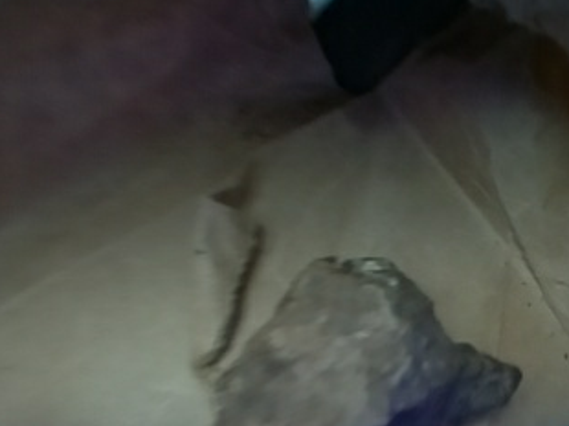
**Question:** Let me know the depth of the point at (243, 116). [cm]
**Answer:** It's 11.3 centimeters away.

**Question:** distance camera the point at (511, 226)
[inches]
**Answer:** Estimated at 4.0 inches.

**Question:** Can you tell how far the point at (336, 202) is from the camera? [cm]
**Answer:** 10.6 centimeters, roughly.

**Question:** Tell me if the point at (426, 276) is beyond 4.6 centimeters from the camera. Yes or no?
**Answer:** yes

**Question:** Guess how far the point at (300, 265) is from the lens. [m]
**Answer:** I'd estimate 0.102 meters.

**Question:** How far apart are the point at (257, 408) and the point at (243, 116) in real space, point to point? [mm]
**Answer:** ~59 millimeters

